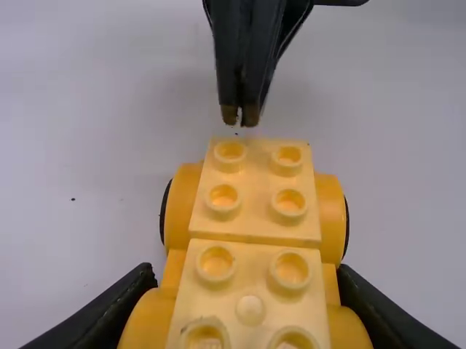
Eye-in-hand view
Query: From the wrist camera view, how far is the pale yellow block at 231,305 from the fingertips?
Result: 3.7 cm
